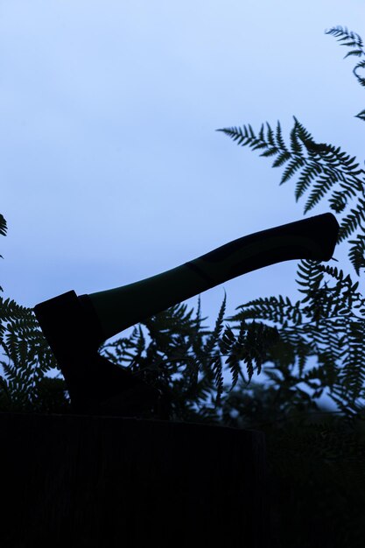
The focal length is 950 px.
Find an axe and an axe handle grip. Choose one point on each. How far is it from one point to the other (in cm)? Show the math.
Axe: pixel (150, 299), depth ≈ 107.0 cm
Axe handle grip: pixel (215, 270), depth ≈ 108.1 cm
Gap across the image ≈ 8.1 cm
Depth gap = 108.1 − 107.0 = 1.1 cm
Distance = √(gap across the image² + depth gap²) = √(8.1² + 1.1²) = 8.2 cm
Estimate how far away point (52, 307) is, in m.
1.050
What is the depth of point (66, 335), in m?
1.051
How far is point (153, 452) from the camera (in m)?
0.944
